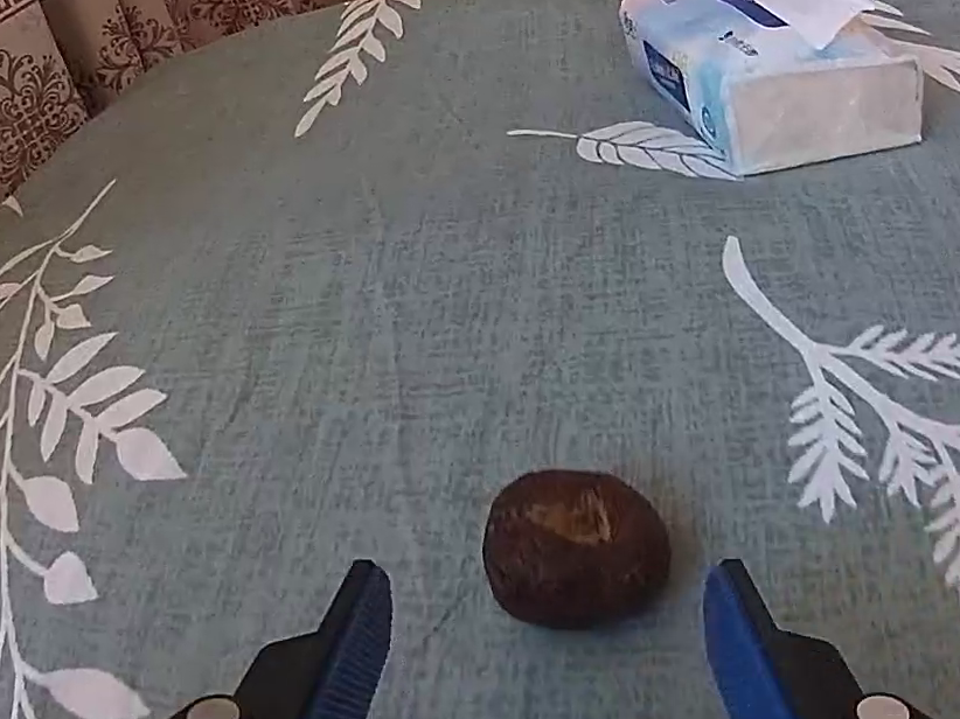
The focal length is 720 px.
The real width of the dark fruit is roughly 4.1 cm.
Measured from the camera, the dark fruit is 14.5 cm away.
